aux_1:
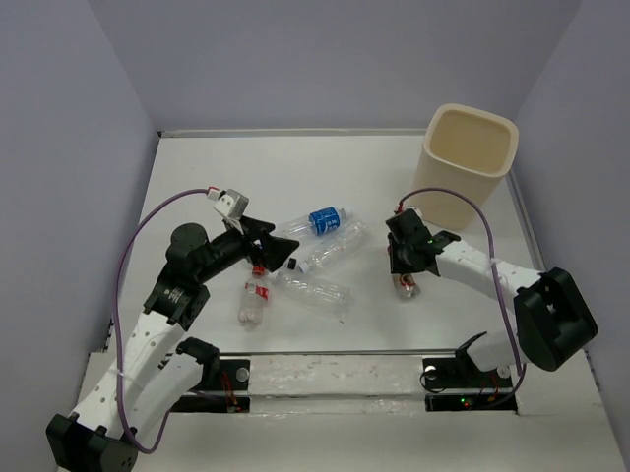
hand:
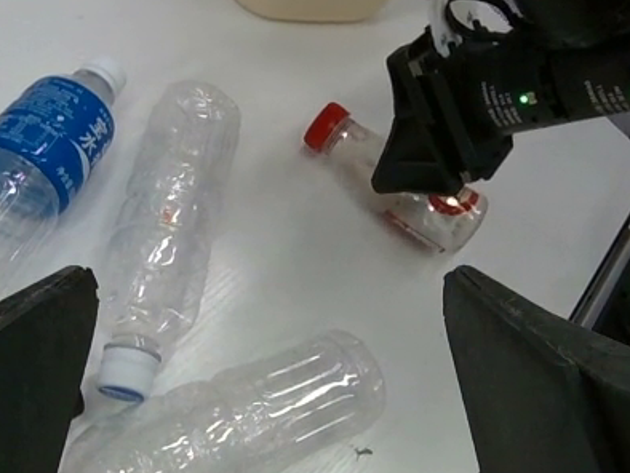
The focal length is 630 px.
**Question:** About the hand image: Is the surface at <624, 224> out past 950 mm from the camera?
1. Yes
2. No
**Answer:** 2.

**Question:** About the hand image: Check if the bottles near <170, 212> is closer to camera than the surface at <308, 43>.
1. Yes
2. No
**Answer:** 1.

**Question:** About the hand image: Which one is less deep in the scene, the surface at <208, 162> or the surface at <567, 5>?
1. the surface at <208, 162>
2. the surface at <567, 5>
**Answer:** 2.

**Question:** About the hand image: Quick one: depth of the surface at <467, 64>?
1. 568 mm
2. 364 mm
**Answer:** 2.

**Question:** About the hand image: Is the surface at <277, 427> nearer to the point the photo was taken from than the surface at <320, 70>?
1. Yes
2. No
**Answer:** 1.

